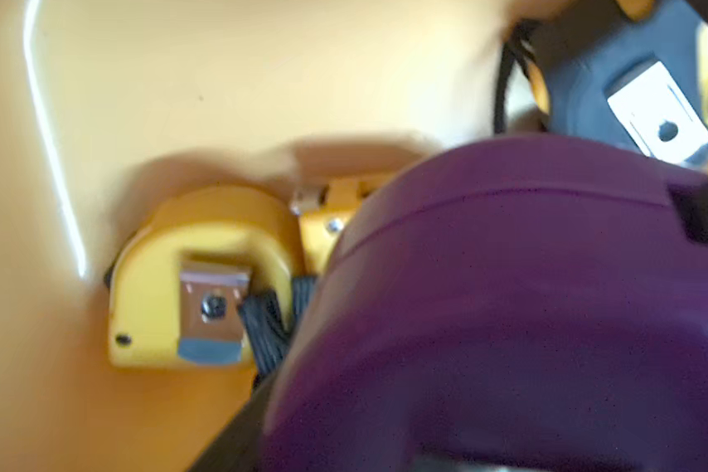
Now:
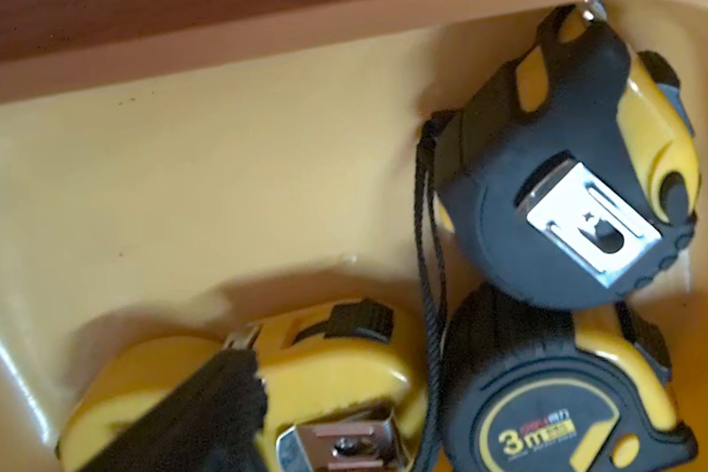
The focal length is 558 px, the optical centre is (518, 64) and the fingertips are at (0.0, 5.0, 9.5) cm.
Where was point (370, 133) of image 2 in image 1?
[463, 24]
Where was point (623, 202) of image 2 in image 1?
[688, 106]
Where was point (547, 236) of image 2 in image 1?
[622, 123]
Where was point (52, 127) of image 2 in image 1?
out of view
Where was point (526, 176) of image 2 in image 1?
[618, 69]
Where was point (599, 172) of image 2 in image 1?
[676, 77]
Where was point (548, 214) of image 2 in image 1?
[625, 106]
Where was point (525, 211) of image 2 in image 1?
[608, 99]
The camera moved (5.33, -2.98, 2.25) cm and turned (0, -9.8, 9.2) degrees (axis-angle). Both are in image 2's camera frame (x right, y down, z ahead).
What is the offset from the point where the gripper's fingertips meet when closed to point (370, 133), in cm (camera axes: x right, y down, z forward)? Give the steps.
Same point in image 1: (463, 24)
Lens distortion: small
With the camera's turn undone = (463, 24) rotated by (0, 9.8, -9.2) degrees = (553, 26)
Shift in x = 553 - 370 = 183 px
Pixels from centre = 553 - 518 = 35 px
Depth = (focal length * move right - pixels from centre * move ahead) / shift = (558 * 5.33 - 35 * 2.25) / 183 = (2974.14 - 78.75) / 183 = 2895.39 / 183 = 15.8 cm
Right of the camera: about -4.2 cm
Down from the camera: about 1.8 cm
Offset = (right, down, depth) - fingertips = (-4.2, 1.8, 15.8) - (0.0, 5.0, 9.5) = (-4.2, -3.2, 6.3) cm
Would closing now pinch that exact spot? no
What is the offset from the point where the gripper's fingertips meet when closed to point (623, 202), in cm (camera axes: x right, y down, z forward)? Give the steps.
Same point in image 1: (688, 106)
Lens distortion: small
With the camera's turn undone = (688, 106) rotated by (0, 9.8, -9.2) degrees = (804, 71)
Shift in x = 804 - 623 = 181 px
Pixels from centre = 804 - 518 = 286 px
Depth = (focal length * move right - pixels from centre * move ahead) / shift = (558 * 5.33 - 286 * 2.25) / 181 = (2974.14 - 643.5) / 181 = 2330.64 / 181 = 12.9 cm
Right of the camera: about 2.4 cm
Down from the camera: about 3.0 cm
Offset = (right, down, depth) - fingertips = (2.4, 3.0, 12.9) - (0.0, 5.0, 9.5) = (2.4, -2.0, 3.4) cm
Would closing now pinch that exact spot? no
